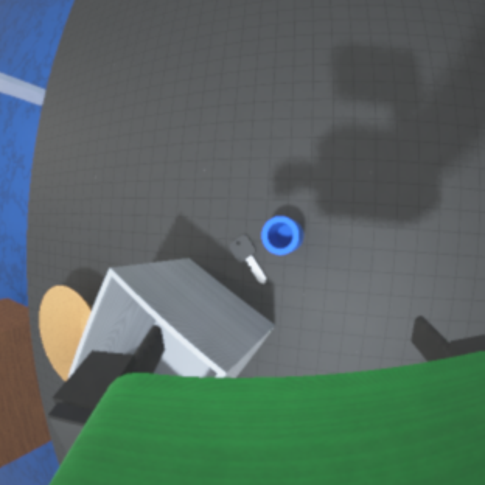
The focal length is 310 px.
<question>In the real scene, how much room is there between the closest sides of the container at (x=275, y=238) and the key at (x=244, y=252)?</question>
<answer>approximately 1.9 cm</answer>
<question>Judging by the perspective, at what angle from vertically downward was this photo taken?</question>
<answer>approximately 21 degrees</answer>
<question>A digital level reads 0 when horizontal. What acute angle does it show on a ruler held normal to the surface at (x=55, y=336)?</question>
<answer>approximately 38 degrees</answer>
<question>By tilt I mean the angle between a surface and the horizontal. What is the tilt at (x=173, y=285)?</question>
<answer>approximately 90 degrees</answer>
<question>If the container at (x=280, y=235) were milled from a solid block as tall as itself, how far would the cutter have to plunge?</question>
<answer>approximately 2.8 cm</answer>
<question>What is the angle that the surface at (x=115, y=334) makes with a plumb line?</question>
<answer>approximately 0 degrees</answer>
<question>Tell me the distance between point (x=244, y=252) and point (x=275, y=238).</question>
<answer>approximately 3.4 cm</answer>
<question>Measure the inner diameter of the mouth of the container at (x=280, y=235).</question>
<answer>approximately 2.2 cm</answer>
